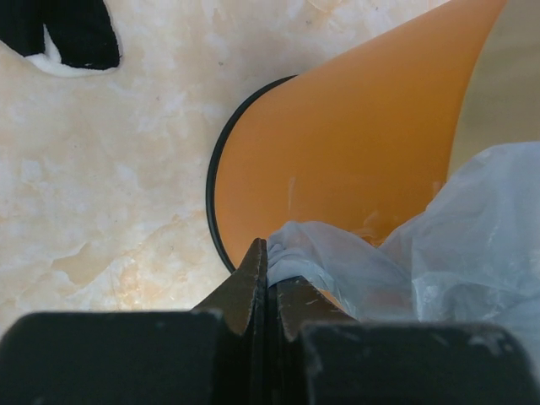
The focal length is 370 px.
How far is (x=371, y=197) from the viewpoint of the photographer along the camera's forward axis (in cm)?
14.2

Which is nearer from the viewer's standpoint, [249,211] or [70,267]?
[249,211]

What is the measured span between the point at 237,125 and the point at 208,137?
0.100 ft

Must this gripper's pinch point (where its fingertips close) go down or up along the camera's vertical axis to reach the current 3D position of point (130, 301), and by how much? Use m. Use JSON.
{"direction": "down", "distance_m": 0.062}

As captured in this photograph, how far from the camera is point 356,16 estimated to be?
14.66 inches

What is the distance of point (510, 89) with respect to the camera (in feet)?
0.346

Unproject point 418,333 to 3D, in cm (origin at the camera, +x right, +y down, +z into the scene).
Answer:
(1.4, 1.2, 3.3)

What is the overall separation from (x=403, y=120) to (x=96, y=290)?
0.261m

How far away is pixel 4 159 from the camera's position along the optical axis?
25.7 cm

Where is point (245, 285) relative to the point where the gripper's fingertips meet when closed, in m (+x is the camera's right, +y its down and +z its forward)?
(-0.006, 0.003, -0.051)

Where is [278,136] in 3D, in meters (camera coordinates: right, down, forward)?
(0.005, -0.039, 0.216)

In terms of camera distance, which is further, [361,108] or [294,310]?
[361,108]

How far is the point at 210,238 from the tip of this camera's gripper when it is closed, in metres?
0.182

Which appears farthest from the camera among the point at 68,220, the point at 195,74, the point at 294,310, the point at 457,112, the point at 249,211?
the point at 195,74

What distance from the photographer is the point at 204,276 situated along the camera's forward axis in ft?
1.059

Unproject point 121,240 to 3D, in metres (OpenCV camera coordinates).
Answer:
(-0.120, 0.030, 0.292)

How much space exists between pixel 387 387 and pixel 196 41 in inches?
12.75

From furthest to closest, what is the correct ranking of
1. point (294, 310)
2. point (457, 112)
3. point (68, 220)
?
point (68, 220) → point (457, 112) → point (294, 310)

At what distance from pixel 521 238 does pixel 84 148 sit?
0.921 ft

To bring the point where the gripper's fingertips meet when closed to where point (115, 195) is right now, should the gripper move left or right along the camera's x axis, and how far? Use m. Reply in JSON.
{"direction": "left", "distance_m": 0.122}

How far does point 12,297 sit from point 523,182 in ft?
1.035

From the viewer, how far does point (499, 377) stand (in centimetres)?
3.1

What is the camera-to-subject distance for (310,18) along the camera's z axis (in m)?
0.351

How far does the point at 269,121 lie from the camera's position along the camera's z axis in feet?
0.794

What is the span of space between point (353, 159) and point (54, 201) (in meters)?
0.230

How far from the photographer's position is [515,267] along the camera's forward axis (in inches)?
3.97

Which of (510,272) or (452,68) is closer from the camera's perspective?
(510,272)
